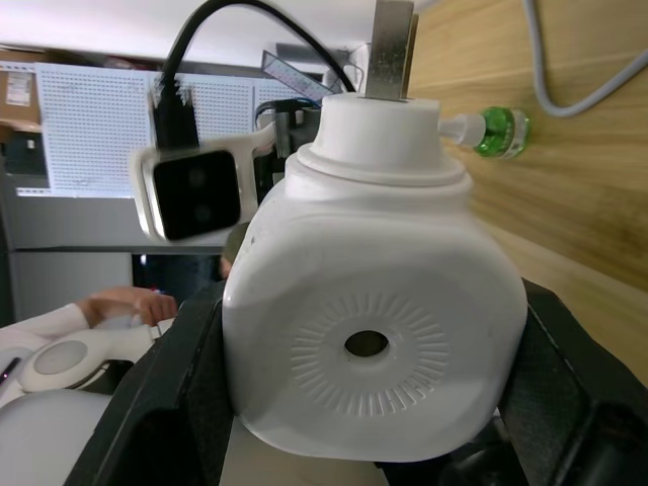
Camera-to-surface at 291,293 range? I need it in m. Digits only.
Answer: 0.070
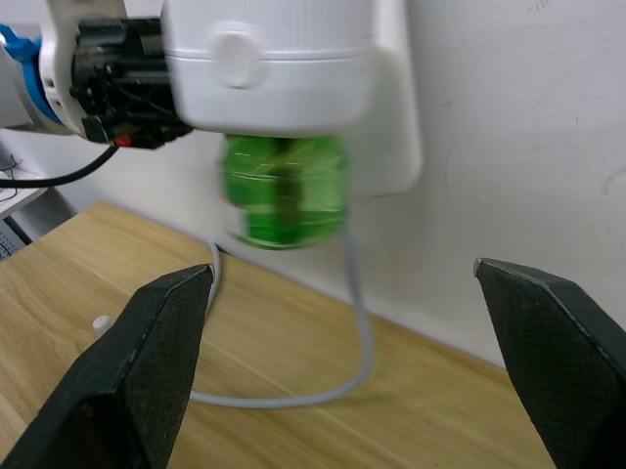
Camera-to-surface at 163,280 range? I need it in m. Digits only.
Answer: 0.084
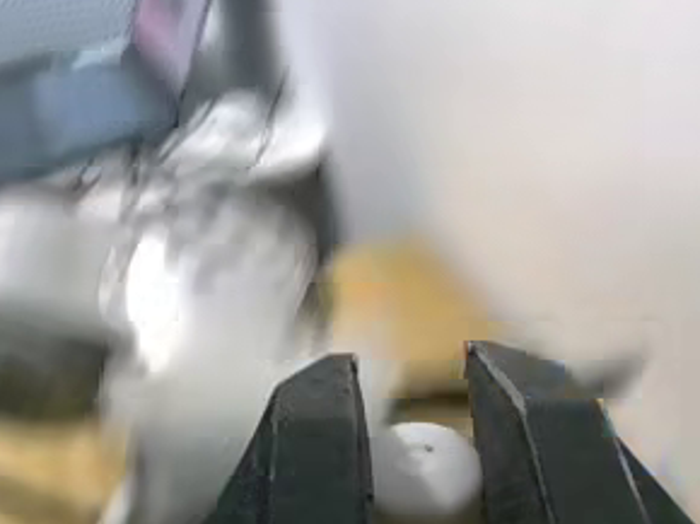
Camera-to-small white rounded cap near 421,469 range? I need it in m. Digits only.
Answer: 0.090
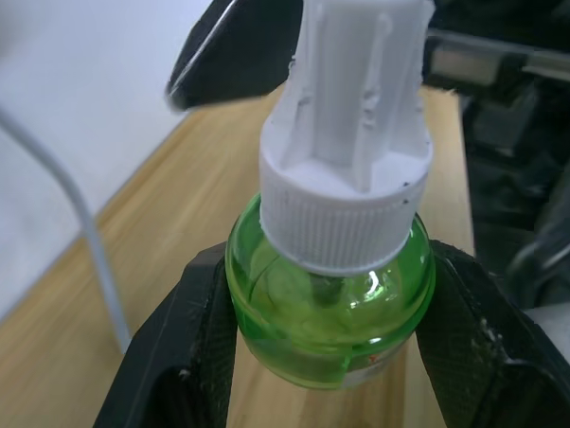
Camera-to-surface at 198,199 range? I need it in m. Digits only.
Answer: 0.282
